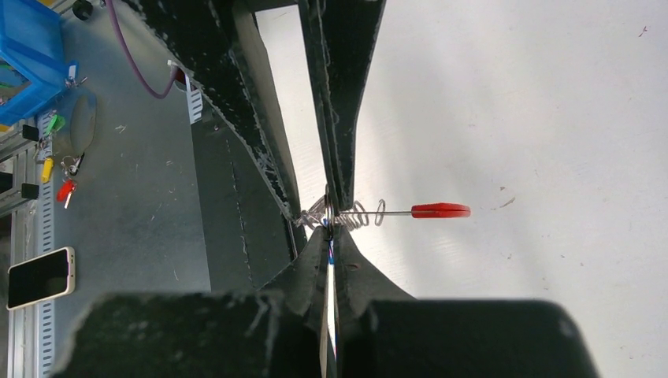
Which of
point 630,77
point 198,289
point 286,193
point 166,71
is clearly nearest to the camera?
point 286,193

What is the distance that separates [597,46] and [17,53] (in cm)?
88.0

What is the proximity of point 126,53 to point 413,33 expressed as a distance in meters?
0.526

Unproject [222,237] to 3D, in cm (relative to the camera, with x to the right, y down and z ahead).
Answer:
(-15.7, 6.4, 47.8)

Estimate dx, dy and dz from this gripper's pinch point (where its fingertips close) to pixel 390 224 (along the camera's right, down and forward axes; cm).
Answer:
(6.7, 2.1, 24.9)

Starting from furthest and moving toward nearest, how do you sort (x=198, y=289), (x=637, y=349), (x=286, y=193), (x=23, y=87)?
1. (x=23, y=87)
2. (x=198, y=289)
3. (x=637, y=349)
4. (x=286, y=193)

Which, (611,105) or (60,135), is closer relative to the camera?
(611,105)

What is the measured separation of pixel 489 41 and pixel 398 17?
120mm

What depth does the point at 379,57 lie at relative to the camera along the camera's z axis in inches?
17.35

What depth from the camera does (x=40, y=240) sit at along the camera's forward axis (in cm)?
62.8

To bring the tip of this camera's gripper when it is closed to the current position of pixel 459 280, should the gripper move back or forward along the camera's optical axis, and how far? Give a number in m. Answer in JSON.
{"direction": "forward", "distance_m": 0.212}

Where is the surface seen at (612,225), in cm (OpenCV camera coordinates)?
(26.6, 3.2, 32.2)

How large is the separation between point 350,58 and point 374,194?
0.331m

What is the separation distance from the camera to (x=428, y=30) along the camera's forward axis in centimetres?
42.4

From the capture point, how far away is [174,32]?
7.7 centimetres

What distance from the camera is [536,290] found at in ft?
1.101

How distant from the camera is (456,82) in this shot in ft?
1.311

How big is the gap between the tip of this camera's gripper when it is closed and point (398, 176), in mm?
269

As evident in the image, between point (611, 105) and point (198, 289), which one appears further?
point (198, 289)

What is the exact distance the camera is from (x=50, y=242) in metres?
0.617

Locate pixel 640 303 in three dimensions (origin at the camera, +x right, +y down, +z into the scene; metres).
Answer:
(0.277, 0.101, 0.306)

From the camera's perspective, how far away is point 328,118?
99 mm

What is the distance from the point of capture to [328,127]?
0.331 feet

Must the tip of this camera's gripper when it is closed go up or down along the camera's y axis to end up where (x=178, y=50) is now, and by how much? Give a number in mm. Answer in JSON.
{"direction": "up", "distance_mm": 51}

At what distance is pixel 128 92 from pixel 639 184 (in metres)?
0.745

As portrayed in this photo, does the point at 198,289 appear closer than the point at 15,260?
Yes

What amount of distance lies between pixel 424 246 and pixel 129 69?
1.984ft
